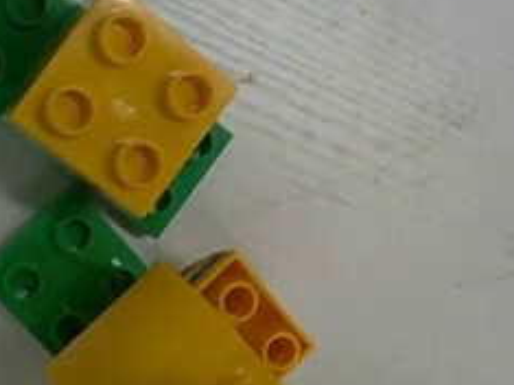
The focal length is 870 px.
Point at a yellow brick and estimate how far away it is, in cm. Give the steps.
Pixel: (219, 276)
Endpoints: (206, 258), (298, 364)
Size in the image = sqrt((298 - 206)^2 + (364 - 258)^2) = 140 px
True size ≈ 3.2 cm
Distance from the camera = focal length * true size / size in the image = 870 * 3.2 / 140 = 19.9 cm
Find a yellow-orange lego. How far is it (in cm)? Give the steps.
Pixel: (127, 97)
Endpoints: (74, 169), (176, 33)
Size in the image = sqrt((176 - 74)^2 + (169 - 33)^2) = 170 px
True size ≈ 3.1 cm
Distance from the camera = focal length * true size / size in the image = 870 * 3.1 / 170 = 15.9 cm
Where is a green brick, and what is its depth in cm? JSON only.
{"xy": [25, 18], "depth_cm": 18.6}
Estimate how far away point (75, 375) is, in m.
0.162
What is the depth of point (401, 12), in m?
0.221
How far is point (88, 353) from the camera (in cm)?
16.2
